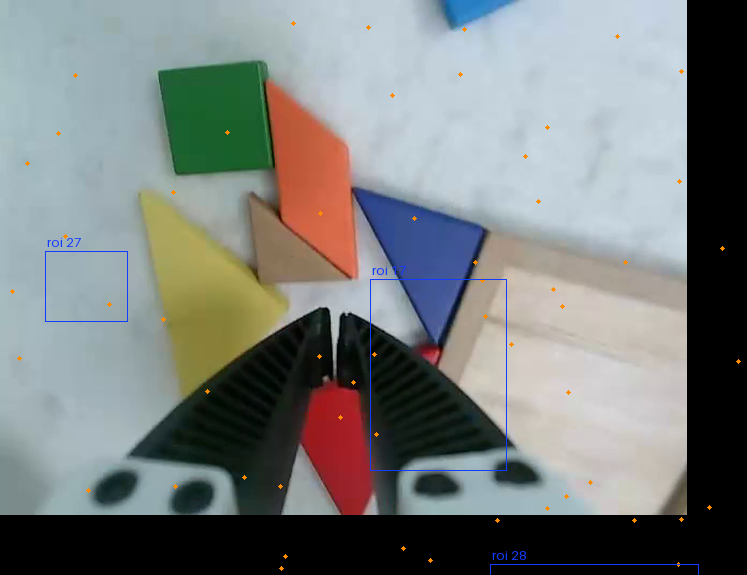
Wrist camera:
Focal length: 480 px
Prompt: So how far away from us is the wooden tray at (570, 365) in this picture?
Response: About 17.6 cm from the camera.

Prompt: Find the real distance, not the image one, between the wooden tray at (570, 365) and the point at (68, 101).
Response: approx 19.5 cm

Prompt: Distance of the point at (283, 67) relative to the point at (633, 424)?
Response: About 17.8 cm, straight-line.

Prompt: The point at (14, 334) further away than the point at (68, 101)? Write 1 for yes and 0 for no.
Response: 1

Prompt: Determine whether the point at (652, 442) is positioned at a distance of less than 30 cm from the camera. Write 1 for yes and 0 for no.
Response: 1

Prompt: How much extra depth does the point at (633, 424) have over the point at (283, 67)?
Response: It's 2.9 cm deeper.

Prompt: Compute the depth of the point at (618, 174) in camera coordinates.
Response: Depth: 15.8 cm.

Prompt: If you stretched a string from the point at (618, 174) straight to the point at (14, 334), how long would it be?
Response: Roughly 22.6 cm in a straight line.

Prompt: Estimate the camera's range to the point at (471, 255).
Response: The point at (471, 255) sits about 16.5 cm away.

